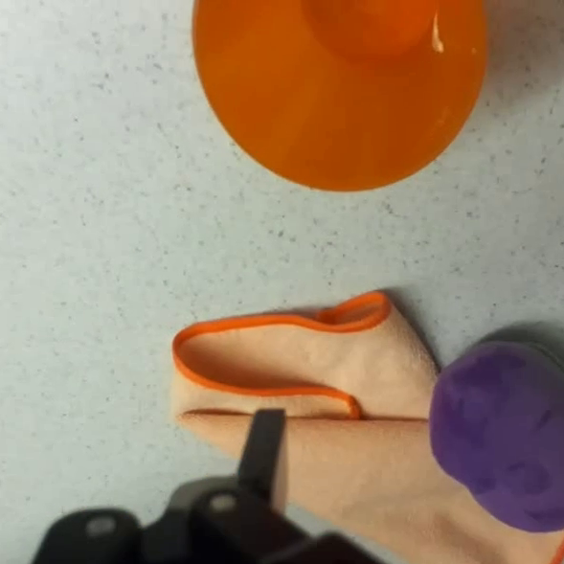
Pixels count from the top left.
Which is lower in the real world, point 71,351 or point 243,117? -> point 71,351
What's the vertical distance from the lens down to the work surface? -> 26.6 centimetres
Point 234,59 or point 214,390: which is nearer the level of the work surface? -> point 214,390
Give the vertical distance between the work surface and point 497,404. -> 5.5 centimetres
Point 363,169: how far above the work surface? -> 7.7 centimetres
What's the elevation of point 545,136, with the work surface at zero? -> 0.0 centimetres
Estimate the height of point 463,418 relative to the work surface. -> 5.7 centimetres
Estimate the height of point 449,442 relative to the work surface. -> 5.8 centimetres
